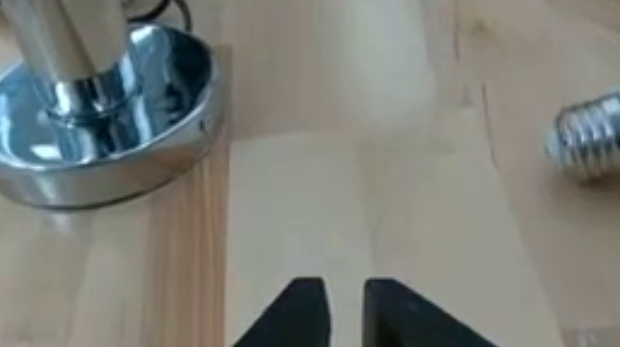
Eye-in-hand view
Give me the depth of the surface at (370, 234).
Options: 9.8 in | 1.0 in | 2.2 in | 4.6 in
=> 9.8 in
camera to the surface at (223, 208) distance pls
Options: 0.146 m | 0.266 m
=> 0.266 m
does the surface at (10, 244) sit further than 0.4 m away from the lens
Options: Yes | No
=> No
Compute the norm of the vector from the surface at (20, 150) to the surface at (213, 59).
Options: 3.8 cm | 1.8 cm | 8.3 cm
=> 8.3 cm
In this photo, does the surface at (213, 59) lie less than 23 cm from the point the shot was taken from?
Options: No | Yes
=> No
